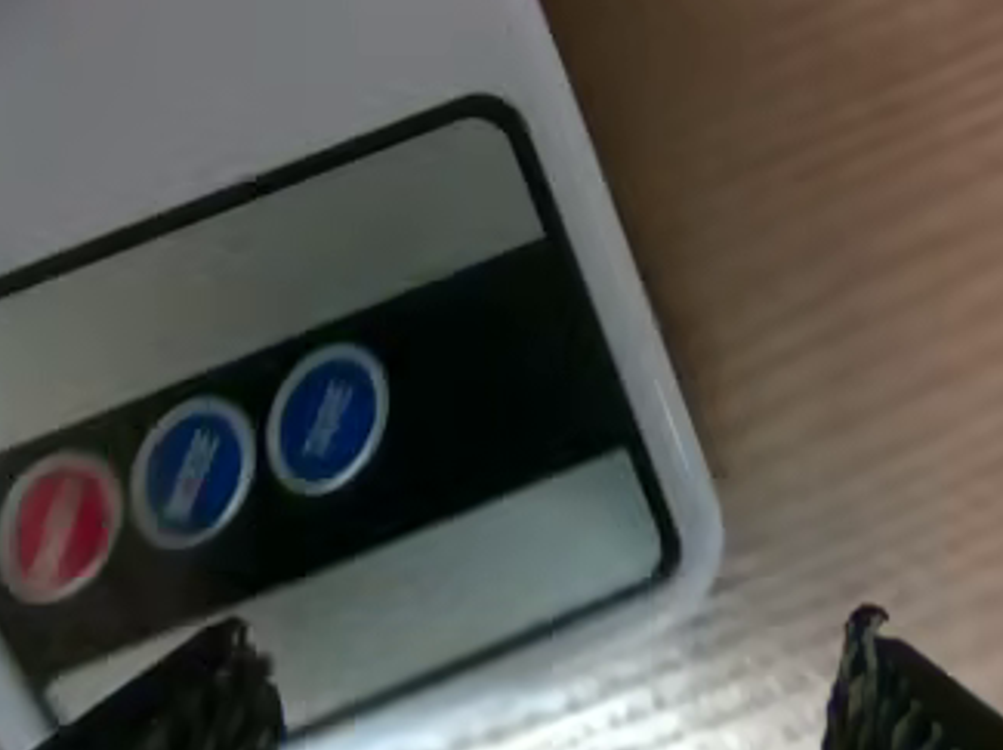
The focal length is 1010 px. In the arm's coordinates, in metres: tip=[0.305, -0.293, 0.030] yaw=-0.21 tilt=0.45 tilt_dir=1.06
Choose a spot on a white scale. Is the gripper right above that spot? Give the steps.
White scale: pixel (109, 331)
Spot straight below the gripper: (536, 656)
Offset right in the picture ≈ -0.042 m
Offset up in the picture ≈ 0.034 m
Picture right, in the arm's axes = (cos(yaw), sin(yaw)) = (cos(-0.21), sin(-0.21)) = (0.978, -0.208)
Picture up, in the arm's axes = (-sin(yaw), cos(yaw)) = (0.208, 0.978)
Move = offset right · picture right + offset up · picture up = -0.042 · (0.978, -0.208) + 0.034 · (0.208, 0.978) = (-0.034, 0.042) m
Goal = tip + move = (0.305, -0.293) + (-0.034, 0.042) = (0.271, -0.251) m
Distance to move = √((-0.034)² + 0.042²) = 0.054 m
Lined up (within 0.02 m)? 0.054 ≥ 0.02, so no
